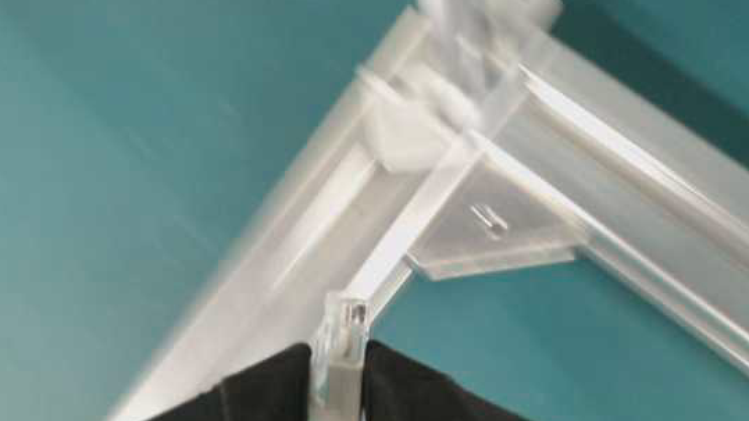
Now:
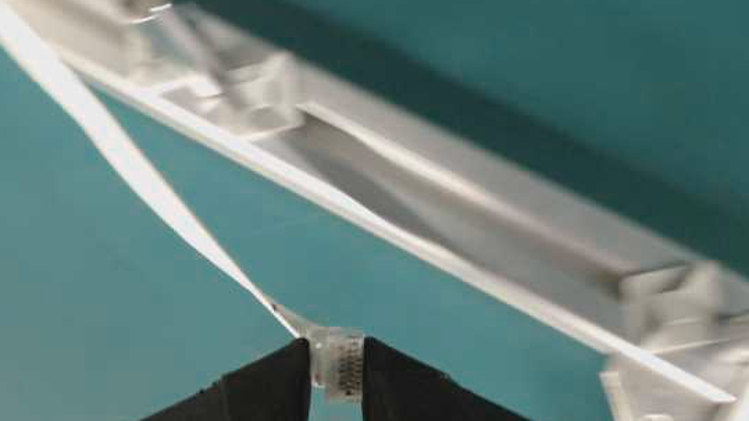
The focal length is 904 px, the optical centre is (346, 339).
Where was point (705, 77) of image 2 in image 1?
out of view
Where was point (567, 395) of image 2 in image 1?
out of view
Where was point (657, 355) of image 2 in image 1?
out of view
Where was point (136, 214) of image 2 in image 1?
out of view
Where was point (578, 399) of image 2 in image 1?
out of view
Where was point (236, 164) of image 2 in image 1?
out of view
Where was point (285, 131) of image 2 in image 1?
out of view
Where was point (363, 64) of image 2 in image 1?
out of view
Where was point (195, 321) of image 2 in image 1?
out of view
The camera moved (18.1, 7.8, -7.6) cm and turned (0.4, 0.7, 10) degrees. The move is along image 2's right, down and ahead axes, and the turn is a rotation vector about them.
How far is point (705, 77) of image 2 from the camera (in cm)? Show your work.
Same point in image 1: out of view, so can't triangulate
Estimated depth ≈ 25.6 cm
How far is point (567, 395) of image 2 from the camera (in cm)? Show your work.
Same point in image 1: out of view, so can't triangulate
Estimated depth ≈ 25.7 cm
